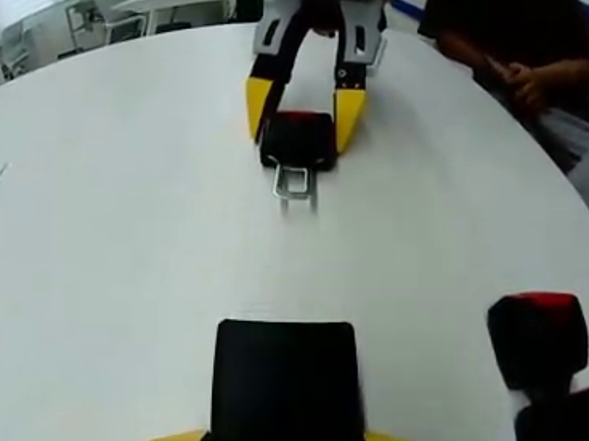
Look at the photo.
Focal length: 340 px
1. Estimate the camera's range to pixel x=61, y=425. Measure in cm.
10.4 cm
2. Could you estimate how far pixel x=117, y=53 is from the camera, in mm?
492 mm
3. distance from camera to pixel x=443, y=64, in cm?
44.6 cm
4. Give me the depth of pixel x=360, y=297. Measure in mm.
159 mm
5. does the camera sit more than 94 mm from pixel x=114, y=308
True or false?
true
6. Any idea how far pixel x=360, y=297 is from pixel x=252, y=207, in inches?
3.3 in
